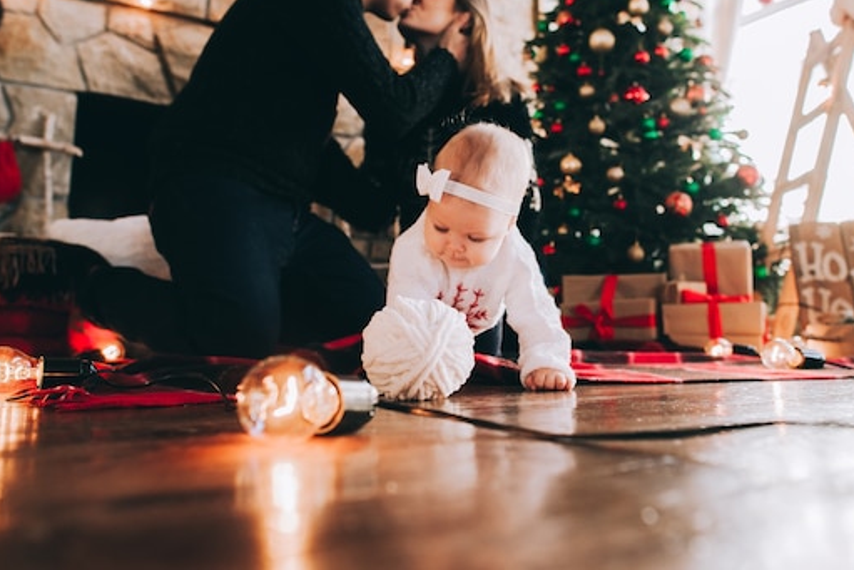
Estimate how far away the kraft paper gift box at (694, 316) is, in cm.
234.6
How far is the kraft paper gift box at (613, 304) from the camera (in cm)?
247.3
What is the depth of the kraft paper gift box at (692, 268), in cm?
244.9
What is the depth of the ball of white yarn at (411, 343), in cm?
87.5
